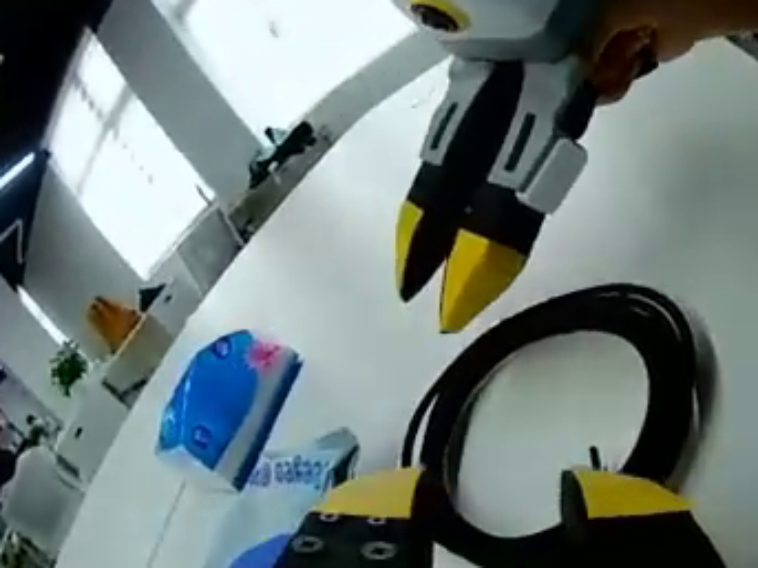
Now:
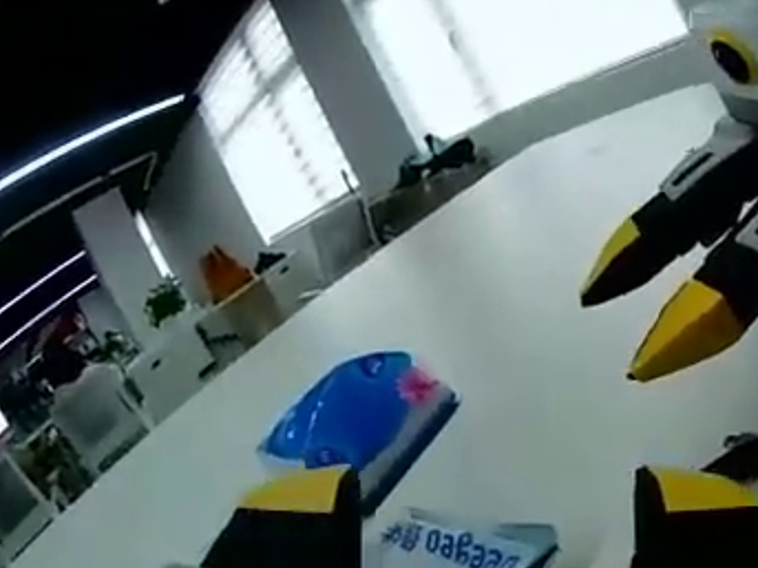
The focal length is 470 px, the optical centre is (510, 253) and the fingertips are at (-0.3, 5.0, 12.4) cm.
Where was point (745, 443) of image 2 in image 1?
[501, 323]
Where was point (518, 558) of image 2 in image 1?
[328, 462]
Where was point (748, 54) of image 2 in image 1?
[448, 5]
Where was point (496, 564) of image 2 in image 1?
[318, 474]
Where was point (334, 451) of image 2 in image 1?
[206, 429]
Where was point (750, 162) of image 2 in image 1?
[491, 99]
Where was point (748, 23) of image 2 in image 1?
out of view
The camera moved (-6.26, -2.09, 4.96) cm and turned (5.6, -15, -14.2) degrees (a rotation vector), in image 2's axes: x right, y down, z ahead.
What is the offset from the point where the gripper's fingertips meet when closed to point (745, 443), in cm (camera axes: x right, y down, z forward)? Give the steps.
In image 1: (501, 323)
Lens distortion: too large to triangulate
Depth by eye: about 18.5 cm
Right of the camera: about 10.9 cm
Down from the camera: about 8.8 cm
Offset = (right, down, depth) - fingertips = (10.9, 8.8, 18.5) - (-0.3, 5.0, 12.4) = (11.2, 3.8, 6.1) cm
Between the fingers? no
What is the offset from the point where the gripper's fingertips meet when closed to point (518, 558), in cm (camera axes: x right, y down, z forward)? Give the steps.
In image 1: (328, 462)
Lens distortion: too large to triangulate
Depth by eye: about 16.4 cm
Right of the camera: about 0.3 cm
Down from the camera: about 12.5 cm
Offset = (right, down, depth) - fingertips = (0.3, 12.5, 16.4) - (-0.3, 5.0, 12.4) = (0.6, 7.5, 4.0) cm
Between the fingers? no
